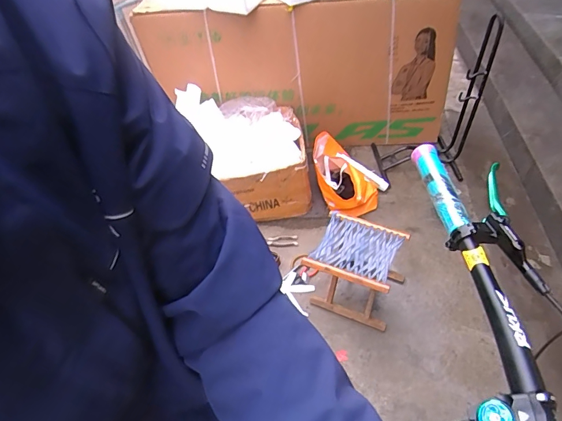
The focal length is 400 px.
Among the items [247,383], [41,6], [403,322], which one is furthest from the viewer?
[403,322]

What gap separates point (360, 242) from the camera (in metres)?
1.350

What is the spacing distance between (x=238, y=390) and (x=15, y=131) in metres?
0.233

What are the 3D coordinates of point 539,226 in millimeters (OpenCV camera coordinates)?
(1065, 68, 1543)

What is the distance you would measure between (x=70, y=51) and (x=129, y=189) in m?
0.080

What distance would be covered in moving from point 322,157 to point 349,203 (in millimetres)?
274

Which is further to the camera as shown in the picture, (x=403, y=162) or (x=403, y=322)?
(x=403, y=162)

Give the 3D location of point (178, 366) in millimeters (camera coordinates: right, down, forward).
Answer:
(-88, 136, 356)

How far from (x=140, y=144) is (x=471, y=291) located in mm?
1467

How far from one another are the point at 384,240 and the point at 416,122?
2.605 feet

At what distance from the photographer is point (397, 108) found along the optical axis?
1875 millimetres

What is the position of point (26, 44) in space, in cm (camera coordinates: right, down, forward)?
(-12.3, -8.1, 20.6)

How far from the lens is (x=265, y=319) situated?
0.329m

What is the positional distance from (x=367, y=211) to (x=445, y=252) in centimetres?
37.5

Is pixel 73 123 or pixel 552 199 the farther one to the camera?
pixel 552 199

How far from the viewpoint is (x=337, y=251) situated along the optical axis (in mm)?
1348

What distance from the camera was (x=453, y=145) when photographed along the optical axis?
1.948 meters

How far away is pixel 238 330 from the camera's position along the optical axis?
1.063 ft

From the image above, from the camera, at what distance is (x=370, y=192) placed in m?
1.753

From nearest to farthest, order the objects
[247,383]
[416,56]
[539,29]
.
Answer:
1. [247,383]
2. [416,56]
3. [539,29]

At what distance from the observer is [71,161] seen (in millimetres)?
230

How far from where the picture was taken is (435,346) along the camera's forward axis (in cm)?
131.0

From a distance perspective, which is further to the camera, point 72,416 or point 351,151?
point 351,151
